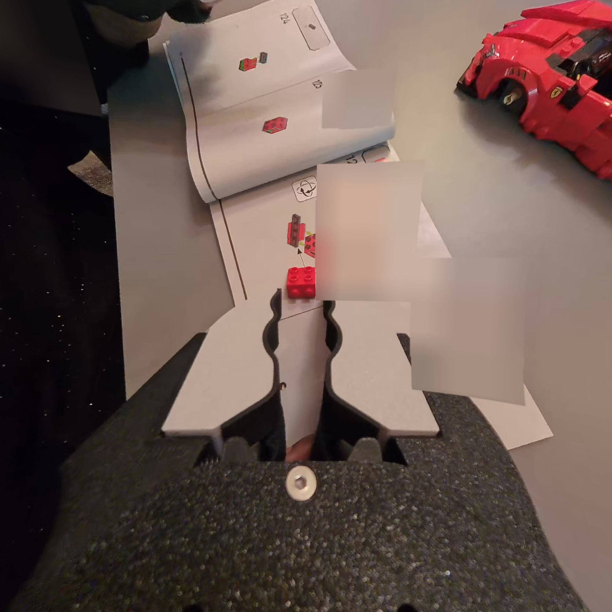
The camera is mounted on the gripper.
Query: Depth of pixel (112, 140) from the viewer (m)? Round it.
Result: 0.20 m
Query: How far is pixel (286, 192) away from pixel (67, 452) (m)? Round it.
Result: 0.21 m
Query: Need to know the nearer one: pixel (117, 254) or pixel (344, 349).
Result: pixel (344, 349)
Query: Now determine: pixel (247, 170) or pixel (135, 189), which is farther from the camera?
Result: pixel (135, 189)
Query: What's the depth of pixel (286, 192) in this frame (m)? Round it.
Result: 0.17 m
Query: camera to pixel (67, 452) distance pls
Report lengths in m. Round it.
Result: 0.15 m
Query: Compute the norm of the vector from pixel (112, 140) to pixel (135, 189). Report lengths in m. Round it.
Result: 0.06 m
